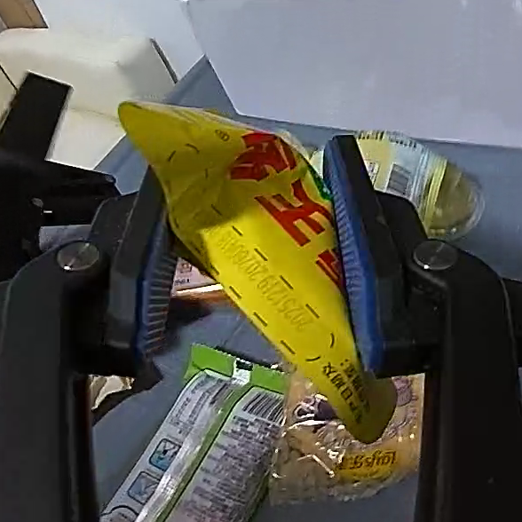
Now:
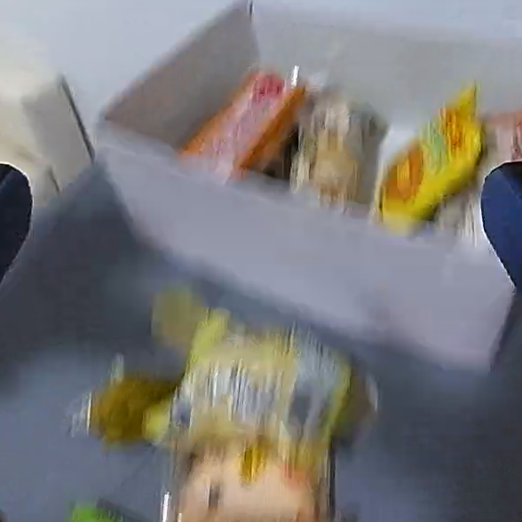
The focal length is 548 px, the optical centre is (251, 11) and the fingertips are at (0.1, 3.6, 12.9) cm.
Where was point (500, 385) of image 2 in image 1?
out of view
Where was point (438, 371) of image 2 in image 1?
out of view
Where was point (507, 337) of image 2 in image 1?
out of view
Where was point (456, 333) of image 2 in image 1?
out of view
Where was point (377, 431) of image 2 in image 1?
[481, 226]
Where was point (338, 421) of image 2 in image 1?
[440, 198]
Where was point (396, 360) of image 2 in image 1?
[486, 154]
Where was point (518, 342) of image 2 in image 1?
out of view
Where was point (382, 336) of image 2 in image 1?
[470, 136]
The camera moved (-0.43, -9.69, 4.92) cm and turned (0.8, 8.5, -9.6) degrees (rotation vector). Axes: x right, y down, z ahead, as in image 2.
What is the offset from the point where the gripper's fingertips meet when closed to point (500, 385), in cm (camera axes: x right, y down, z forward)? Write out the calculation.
In image 1: out of view, so can't triangulate
Depth ~ 23.9 cm
Right of the camera ~ 14.5 cm
Down from the camera ~ 21.8 cm
From the fingertips = (right, down, depth) - fingertips = (14.5, 21.8, 23.9) - (0.1, 3.6, 12.9) = (14.4, 18.2, 11.0) cm
Between the fingers? no
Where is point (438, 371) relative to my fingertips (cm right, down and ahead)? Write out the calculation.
In image 1: out of view, so can't triangulate
Depth ~ 25.9 cm
Right of the camera ~ 11.1 cm
Down from the camera ~ 21.3 cm
From the fingertips = (right, down, depth) - fingertips = (11.1, 21.3, 25.9) - (0.1, 3.6, 12.9) = (11.0, 17.7, 13.0) cm
Between the fingers? no
